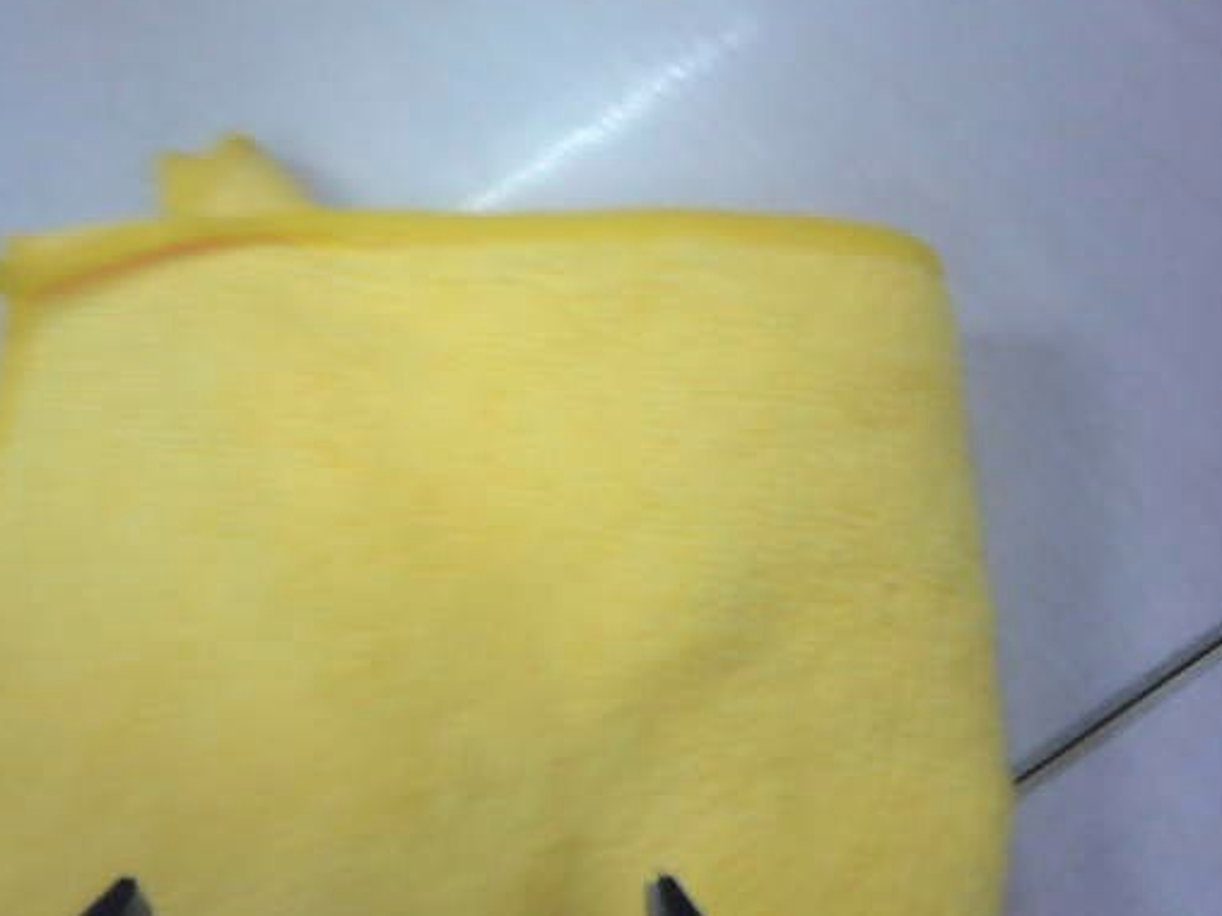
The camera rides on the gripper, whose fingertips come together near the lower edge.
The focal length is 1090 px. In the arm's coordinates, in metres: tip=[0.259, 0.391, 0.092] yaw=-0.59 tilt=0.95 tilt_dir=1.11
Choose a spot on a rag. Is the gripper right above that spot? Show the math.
Rag: pixel (463, 637)
Going straight down, the gripper lands at: (509, 900)
Error right in the picture ≈ -0.007 m
Error up in the picture ≈ 0.036 m
Picture right, in the arm's axes = (cos(yaw), sin(yaw)) = (cos(-0.59), sin(-0.59)) = (0.831, -0.556)
Picture up, in the arm's axes = (-sin(yaw), cos(yaw)) = (0.556, 0.831)
Move = error right × picture right + error up × picture up = -0.007 × (0.831, -0.556) + 0.036 × (0.556, 0.831) = (0.014, 0.034) m
Goal = tip + move = (0.259, 0.391) + (0.014, 0.034) = (0.273, 0.425) m
Distance to move = √(0.014² + 0.034²) = 0.037 m
Lined up (within 0.02 m)? 0.037 ≥ 0.02, so no
